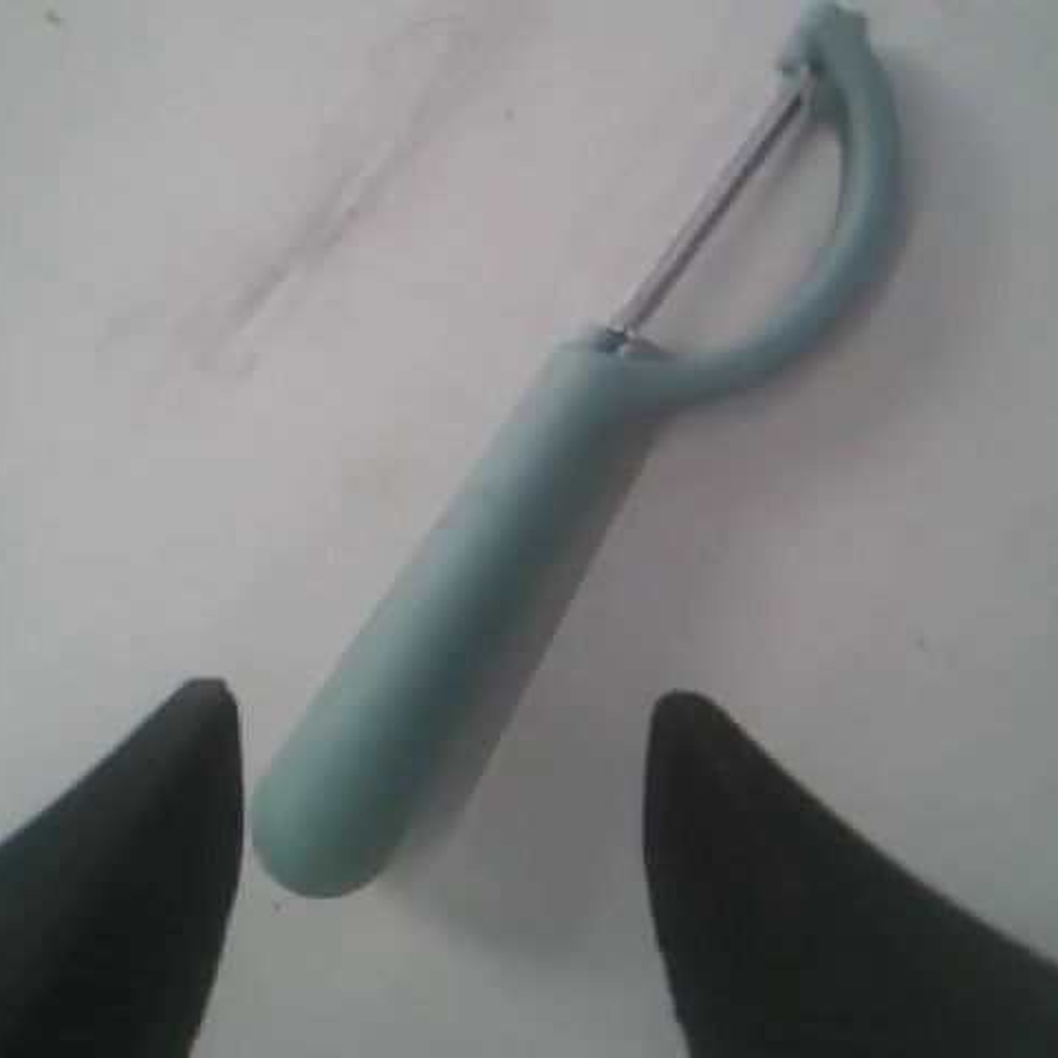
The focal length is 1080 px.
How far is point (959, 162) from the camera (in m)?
0.173
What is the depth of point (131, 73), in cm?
19.0
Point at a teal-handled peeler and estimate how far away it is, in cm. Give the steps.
Position in the image: (490, 596)
Edge pixels: (293, 891), (886, 82)
Size in pixels = √((886 − 293)² + (891 − 82)²) = 1003 px
Actual size ≈ 15.3 cm
Distance from the camera = focal length × actual size / size in pixels = 1080 × 15.3 / 1003 = 16.5 cm
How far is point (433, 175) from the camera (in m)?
0.183
